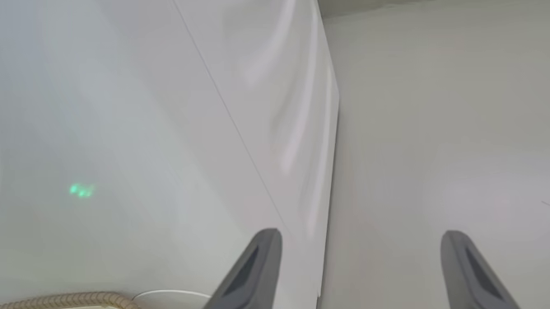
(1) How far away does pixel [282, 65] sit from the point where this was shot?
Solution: 42.1 cm
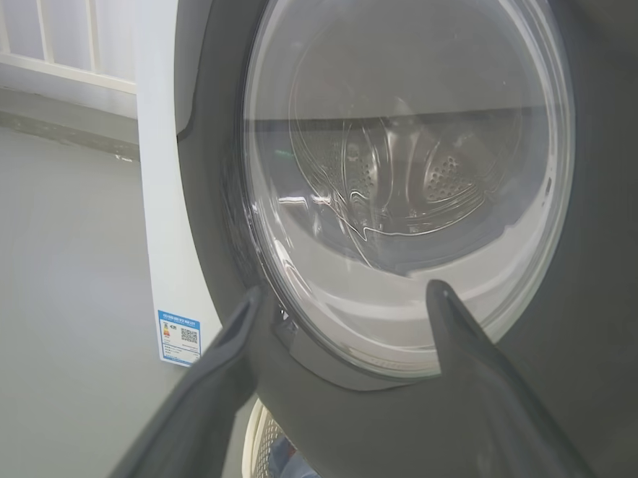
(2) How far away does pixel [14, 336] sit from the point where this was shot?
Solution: 64.4 cm
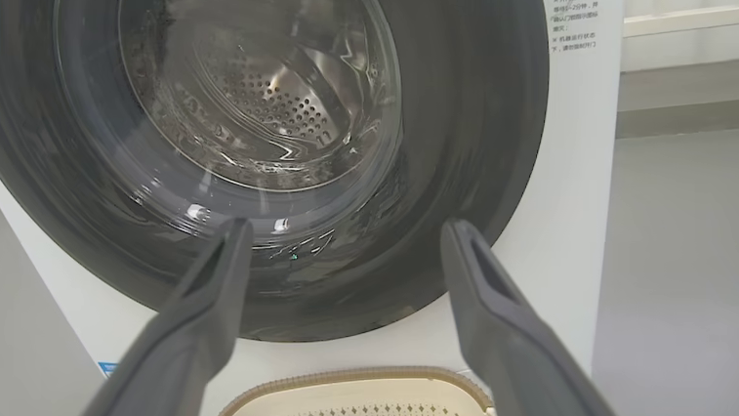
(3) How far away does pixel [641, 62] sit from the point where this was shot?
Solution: 133.2 cm
